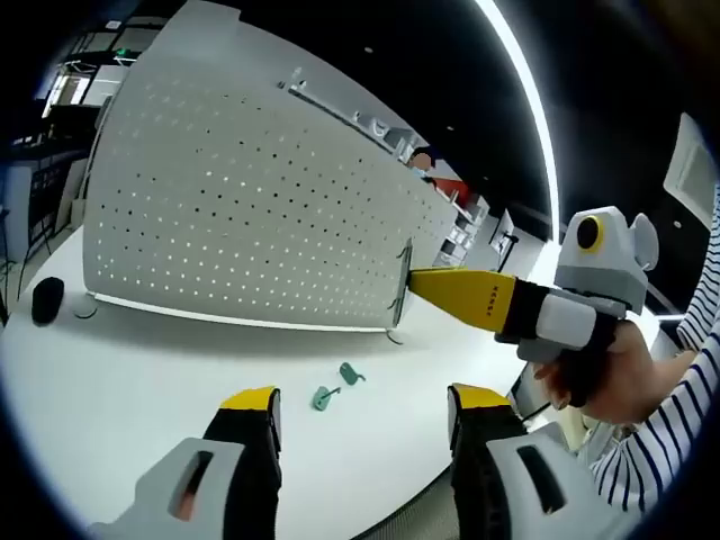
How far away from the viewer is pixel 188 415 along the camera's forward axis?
0.588 feet

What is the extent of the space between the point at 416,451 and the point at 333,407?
14.7cm

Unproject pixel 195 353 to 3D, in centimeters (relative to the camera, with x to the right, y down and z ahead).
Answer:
(-23.7, 10.8, 26.4)

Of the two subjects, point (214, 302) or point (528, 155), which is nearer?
point (214, 302)

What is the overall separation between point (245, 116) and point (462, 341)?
934mm

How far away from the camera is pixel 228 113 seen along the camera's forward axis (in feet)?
0.70

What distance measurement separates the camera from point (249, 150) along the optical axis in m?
0.26

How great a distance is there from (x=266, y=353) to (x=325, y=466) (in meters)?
0.20

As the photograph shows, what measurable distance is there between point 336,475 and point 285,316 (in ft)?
0.97

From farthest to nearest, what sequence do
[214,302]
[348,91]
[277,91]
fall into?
[348,91], [214,302], [277,91]

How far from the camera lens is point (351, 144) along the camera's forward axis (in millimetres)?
330

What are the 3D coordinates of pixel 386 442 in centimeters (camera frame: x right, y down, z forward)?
(3.4, 24.1, 28.6)

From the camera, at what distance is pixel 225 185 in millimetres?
263

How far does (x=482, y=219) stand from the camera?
4561mm

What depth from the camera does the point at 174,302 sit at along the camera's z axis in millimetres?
289

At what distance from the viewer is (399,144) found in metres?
2.59

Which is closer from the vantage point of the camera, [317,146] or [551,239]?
[317,146]
